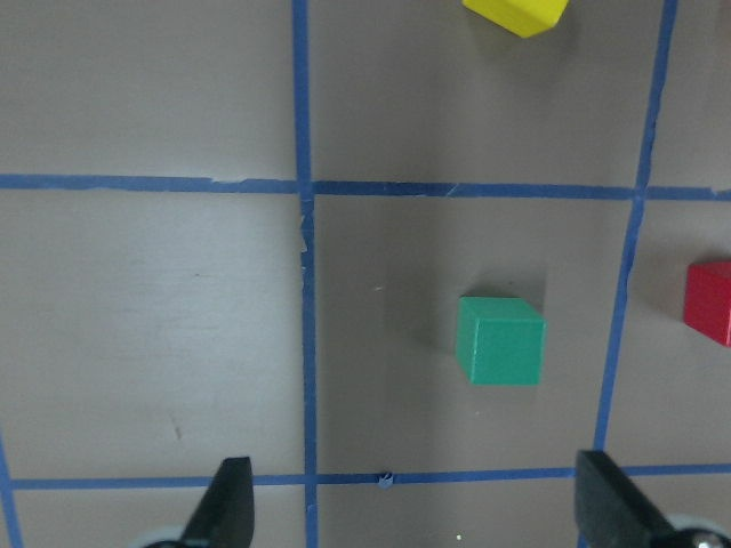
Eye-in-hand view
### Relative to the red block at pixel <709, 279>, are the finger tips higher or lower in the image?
lower

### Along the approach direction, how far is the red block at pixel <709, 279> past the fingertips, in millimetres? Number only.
234

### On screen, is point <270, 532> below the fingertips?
yes

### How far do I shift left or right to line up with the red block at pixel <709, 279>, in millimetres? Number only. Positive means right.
236

